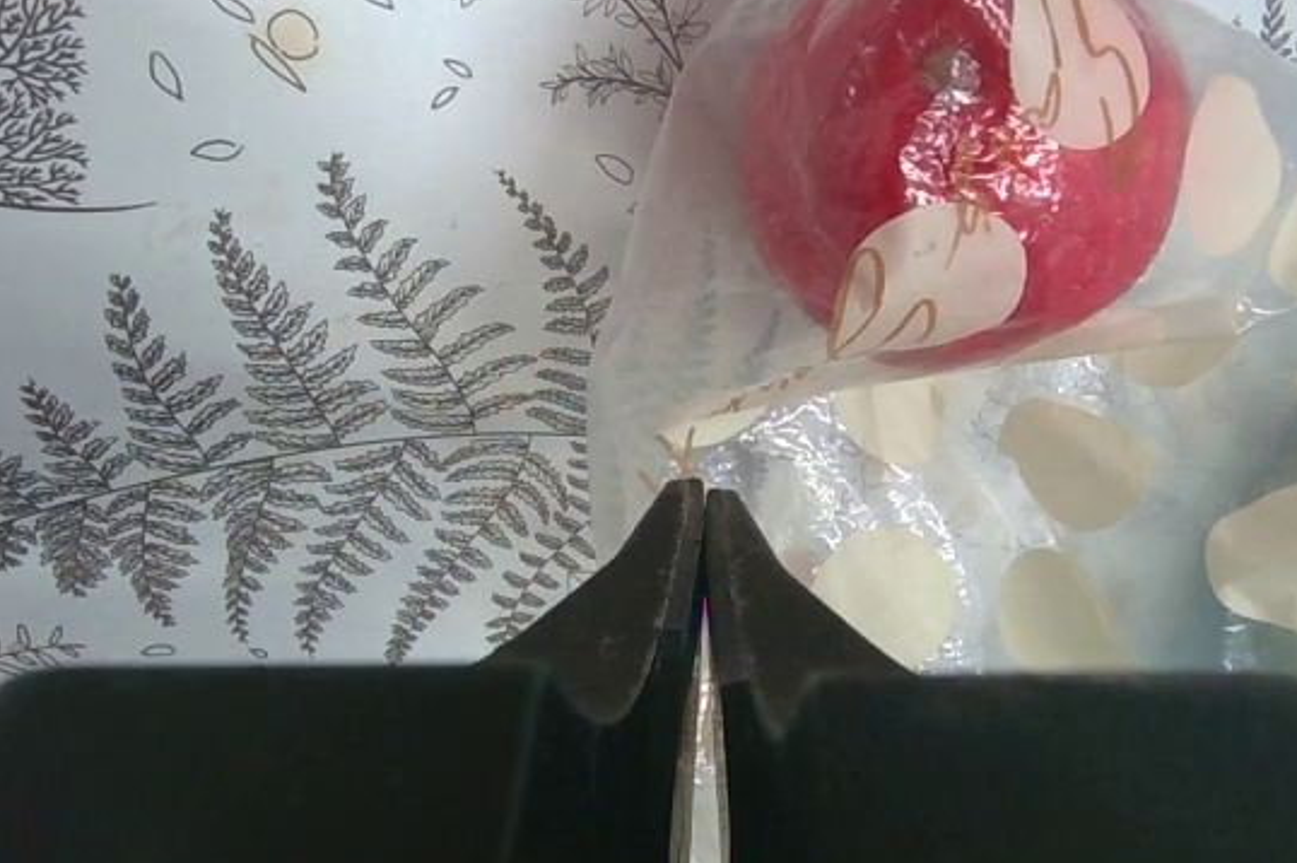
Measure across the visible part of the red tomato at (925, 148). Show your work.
Actual size ~ 6.5 cm
Edges: (744, 136), (1180, 167)
Apparent size = sqrt((1180 - 744)**2 + (167 - 136)**2) = 437 px
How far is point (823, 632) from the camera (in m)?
0.088
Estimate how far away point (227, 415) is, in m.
0.159
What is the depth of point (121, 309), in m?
0.146
